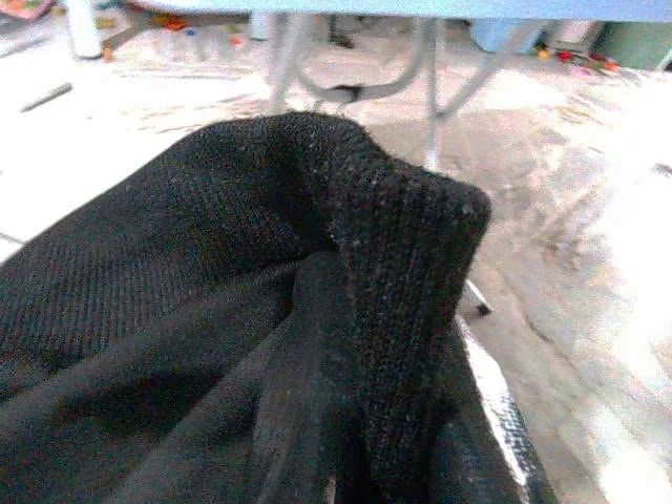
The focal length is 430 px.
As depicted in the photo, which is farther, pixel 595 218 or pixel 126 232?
pixel 595 218

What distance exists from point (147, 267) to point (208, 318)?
2.0cm

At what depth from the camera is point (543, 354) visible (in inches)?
36.65

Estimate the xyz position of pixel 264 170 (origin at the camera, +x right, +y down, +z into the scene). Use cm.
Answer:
(-1.6, -1.7, 8.8)

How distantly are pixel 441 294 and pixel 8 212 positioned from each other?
3.863 feet

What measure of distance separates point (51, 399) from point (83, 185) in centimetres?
113.1

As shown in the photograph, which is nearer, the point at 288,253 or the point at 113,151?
the point at 288,253

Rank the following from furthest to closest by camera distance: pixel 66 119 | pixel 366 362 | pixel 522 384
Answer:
pixel 66 119
pixel 522 384
pixel 366 362

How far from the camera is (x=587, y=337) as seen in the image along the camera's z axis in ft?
3.215

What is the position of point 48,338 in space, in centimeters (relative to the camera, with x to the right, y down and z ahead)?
(-6.1, 1.8, 9.0)

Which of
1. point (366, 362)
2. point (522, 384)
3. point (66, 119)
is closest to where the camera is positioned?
point (366, 362)

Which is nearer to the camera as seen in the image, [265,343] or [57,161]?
[265,343]

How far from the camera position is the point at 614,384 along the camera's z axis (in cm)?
91.3

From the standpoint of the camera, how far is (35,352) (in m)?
0.088

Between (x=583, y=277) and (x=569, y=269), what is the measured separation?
1.49 inches

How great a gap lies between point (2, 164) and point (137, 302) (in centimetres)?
124.5

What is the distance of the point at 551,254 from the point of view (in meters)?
1.138

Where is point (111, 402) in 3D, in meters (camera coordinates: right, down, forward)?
(-0.046, 0.030, 0.085)

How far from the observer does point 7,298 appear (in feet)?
0.300

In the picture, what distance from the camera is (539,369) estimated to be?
907 millimetres

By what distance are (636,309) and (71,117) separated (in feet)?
5.213

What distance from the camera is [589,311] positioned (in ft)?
3.386

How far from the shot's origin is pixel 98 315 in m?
0.093
